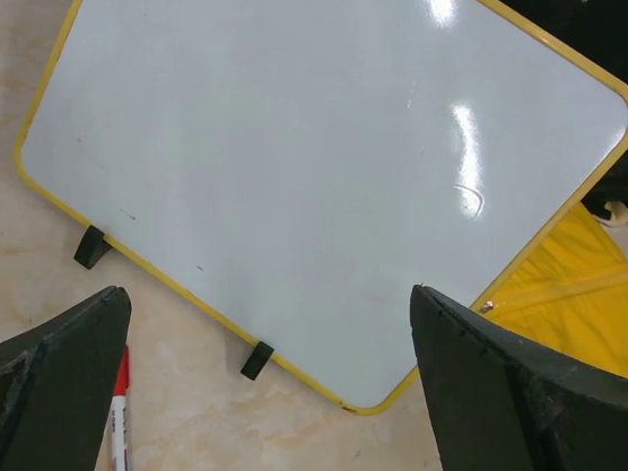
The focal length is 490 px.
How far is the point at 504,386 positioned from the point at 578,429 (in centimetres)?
2.1

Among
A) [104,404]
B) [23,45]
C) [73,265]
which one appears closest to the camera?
[104,404]

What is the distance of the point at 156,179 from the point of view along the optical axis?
350 millimetres

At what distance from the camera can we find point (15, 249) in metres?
0.364

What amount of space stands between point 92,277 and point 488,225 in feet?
0.974

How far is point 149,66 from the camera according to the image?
12.90 inches

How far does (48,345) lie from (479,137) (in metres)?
0.279

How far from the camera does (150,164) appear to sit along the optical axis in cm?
34.7

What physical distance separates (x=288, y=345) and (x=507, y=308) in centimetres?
19.0

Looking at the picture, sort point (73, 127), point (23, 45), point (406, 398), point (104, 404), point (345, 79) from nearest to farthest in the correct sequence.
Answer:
1. point (104, 404)
2. point (345, 79)
3. point (73, 127)
4. point (406, 398)
5. point (23, 45)

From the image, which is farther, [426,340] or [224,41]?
[224,41]

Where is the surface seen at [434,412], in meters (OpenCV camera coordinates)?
(0.031, 0.046, 0.131)

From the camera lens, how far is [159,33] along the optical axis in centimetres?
32.1

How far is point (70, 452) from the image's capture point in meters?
0.101

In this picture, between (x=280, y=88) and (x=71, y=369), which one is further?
(x=280, y=88)

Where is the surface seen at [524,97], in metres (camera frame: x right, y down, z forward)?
(0.123, -0.081, 0.299)

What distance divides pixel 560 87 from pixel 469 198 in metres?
0.080

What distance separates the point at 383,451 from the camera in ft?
1.308

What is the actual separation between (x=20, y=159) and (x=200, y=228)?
0.513 feet

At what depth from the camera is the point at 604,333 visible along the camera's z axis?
0.487 metres

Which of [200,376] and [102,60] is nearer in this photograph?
[102,60]

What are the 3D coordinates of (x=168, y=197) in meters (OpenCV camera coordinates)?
(-0.108, -0.028, 0.352)

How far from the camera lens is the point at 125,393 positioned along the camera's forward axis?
341 mm
